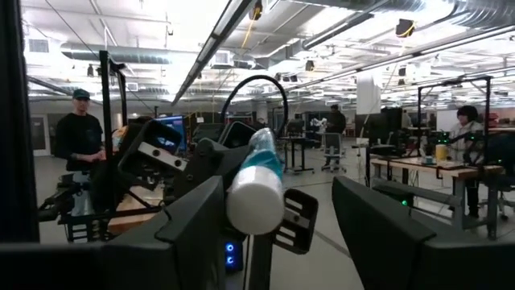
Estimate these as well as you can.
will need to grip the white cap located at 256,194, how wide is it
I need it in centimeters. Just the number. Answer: 2.1
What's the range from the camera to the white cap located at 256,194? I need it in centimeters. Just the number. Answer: 9.7
